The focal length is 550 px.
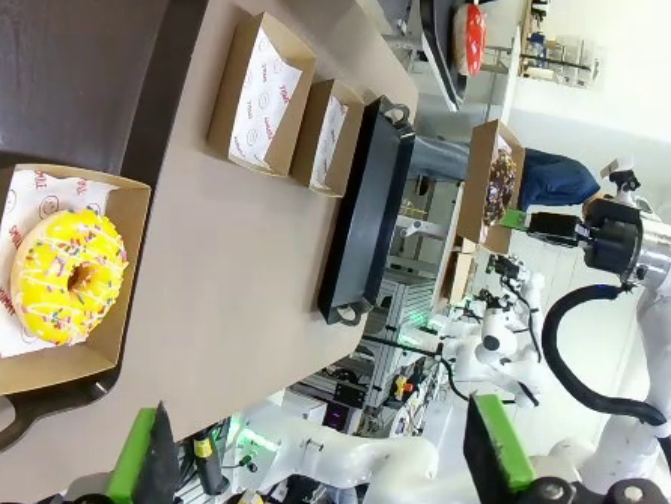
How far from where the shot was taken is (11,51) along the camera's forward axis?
271 mm

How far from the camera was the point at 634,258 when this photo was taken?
608 mm

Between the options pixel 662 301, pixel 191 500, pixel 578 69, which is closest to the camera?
pixel 662 301

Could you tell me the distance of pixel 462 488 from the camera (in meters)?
0.96

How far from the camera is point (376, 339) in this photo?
8.574ft

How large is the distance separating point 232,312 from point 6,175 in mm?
383

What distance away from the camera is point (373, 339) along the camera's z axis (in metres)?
2.62

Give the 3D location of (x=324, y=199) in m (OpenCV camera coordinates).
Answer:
(-0.017, -0.078, 0.801)

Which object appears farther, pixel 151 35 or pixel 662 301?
pixel 662 301

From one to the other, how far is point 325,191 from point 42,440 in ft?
1.67

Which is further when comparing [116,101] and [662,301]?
[662,301]

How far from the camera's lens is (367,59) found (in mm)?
820

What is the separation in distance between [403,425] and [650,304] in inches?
91.36

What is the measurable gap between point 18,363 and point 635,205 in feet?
2.30

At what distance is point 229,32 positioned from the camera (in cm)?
47.7

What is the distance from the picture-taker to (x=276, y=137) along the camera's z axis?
61.4 cm

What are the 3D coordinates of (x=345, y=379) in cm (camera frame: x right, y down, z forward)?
(5.0, 66.1, 276.5)

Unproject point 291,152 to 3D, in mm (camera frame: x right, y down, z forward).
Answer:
(-52, -116, 627)

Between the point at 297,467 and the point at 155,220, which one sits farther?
the point at 297,467

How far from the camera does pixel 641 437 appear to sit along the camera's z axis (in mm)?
680

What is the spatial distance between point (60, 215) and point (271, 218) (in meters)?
0.36

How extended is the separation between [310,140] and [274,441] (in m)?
0.65

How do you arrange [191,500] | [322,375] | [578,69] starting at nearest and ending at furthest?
[191,500] < [322,375] < [578,69]
